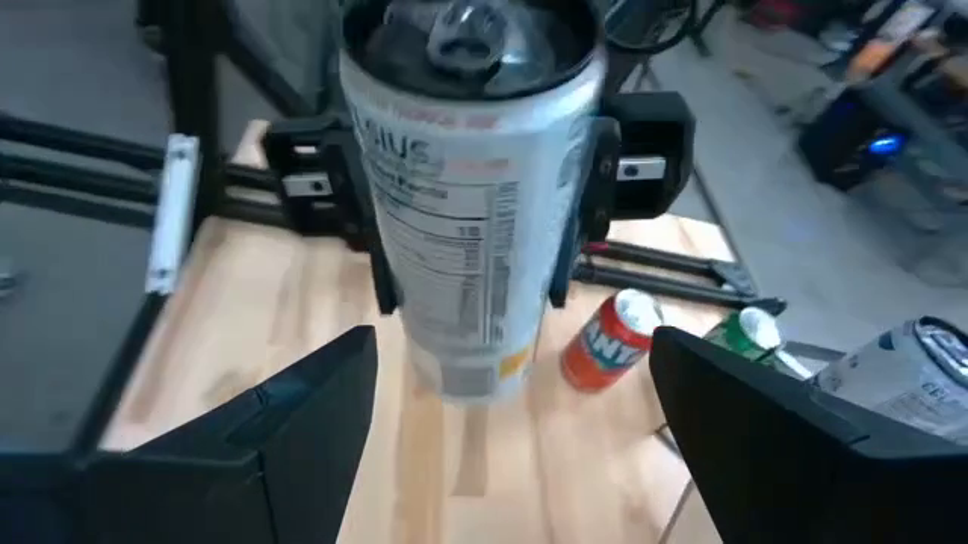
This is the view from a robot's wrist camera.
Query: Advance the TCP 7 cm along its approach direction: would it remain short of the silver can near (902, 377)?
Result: Yes.
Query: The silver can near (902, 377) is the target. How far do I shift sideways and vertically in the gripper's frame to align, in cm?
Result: right 22.9, down 10.0
